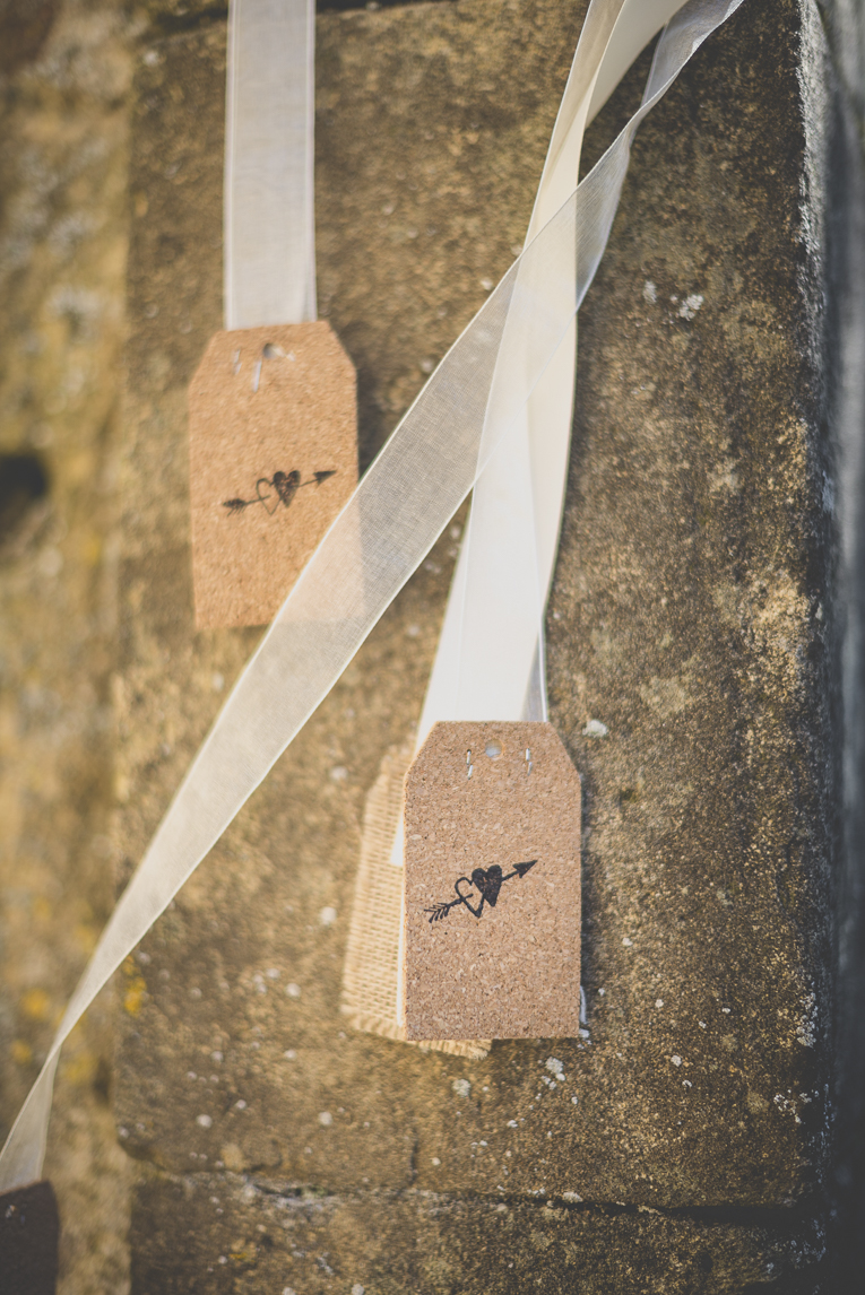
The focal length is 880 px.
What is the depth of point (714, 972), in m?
0.212
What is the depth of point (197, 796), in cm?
21.5
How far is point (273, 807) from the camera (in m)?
0.231
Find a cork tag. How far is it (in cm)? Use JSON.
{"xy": [491, 886], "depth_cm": 19.9}
